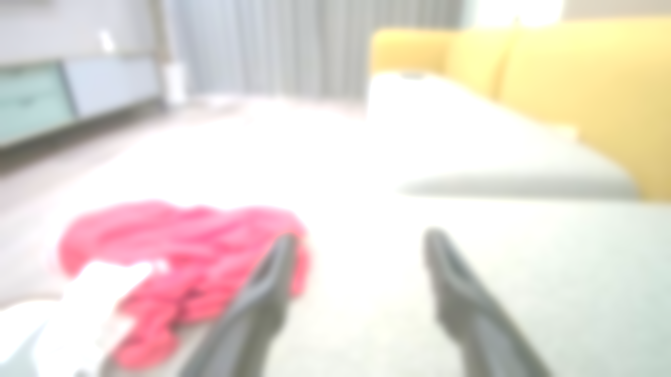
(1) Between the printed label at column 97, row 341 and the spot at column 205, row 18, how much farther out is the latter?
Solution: 3443 millimeters.
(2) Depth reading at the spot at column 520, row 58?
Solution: 1406 millimeters.
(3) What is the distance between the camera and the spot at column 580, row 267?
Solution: 300 millimeters.
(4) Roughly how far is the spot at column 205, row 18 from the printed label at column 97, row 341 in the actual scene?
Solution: 4129 millimeters.
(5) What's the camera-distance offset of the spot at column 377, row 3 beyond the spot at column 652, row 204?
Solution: 3007 millimeters.
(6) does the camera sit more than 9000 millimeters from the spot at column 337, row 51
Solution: Nope.
